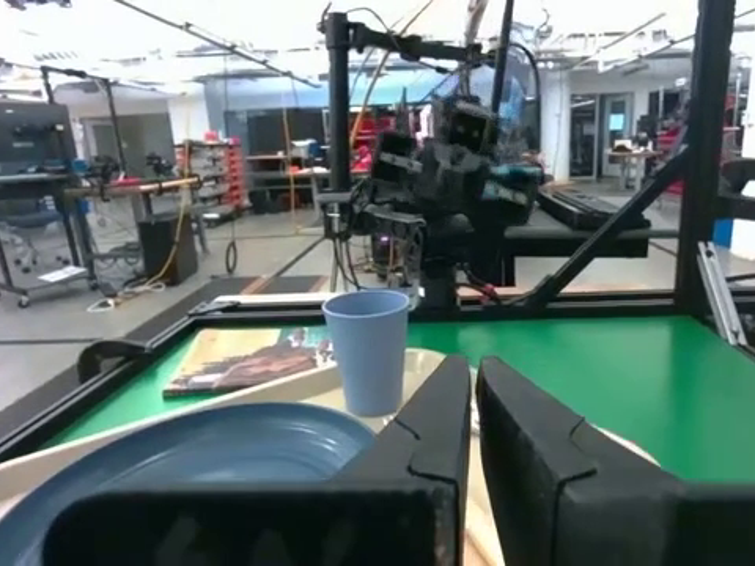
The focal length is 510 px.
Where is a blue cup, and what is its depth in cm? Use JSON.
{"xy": [370, 360], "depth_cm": 46.6}
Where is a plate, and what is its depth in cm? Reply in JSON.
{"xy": [261, 441], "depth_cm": 43.0}
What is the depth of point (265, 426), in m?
0.438
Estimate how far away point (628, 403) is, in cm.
50.1
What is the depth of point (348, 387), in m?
0.485
